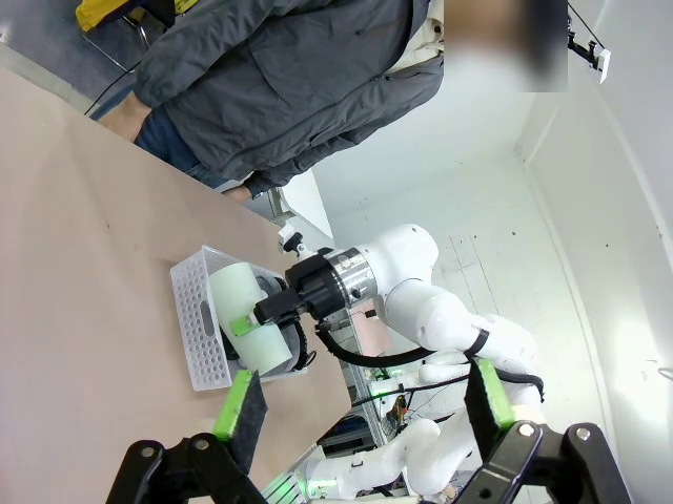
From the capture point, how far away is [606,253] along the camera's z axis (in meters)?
2.574

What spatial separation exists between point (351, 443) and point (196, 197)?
2.358 metres

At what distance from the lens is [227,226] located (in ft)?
2.614

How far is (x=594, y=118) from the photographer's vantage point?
2196mm

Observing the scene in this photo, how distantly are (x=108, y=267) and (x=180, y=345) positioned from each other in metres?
0.160

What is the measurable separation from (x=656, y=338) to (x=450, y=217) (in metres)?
2.433

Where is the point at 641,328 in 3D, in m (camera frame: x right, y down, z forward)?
(2.357, 0.544, 2.233)

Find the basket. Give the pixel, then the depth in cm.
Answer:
[200, 327], 51.3 cm

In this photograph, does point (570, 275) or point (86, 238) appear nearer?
point (86, 238)

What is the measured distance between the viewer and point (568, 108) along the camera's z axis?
2.489 metres

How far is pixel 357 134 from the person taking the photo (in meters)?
0.854

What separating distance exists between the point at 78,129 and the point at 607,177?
3.048 m

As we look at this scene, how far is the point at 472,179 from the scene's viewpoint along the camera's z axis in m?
3.917

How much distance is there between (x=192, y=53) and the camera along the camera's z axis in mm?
526

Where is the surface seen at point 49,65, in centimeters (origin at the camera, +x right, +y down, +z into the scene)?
(-132.6, -89.0, 123.6)

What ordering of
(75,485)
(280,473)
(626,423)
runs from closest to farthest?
(75,485), (280,473), (626,423)

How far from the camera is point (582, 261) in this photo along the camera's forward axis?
9.928 feet

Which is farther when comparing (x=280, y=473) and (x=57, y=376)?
(x=280, y=473)
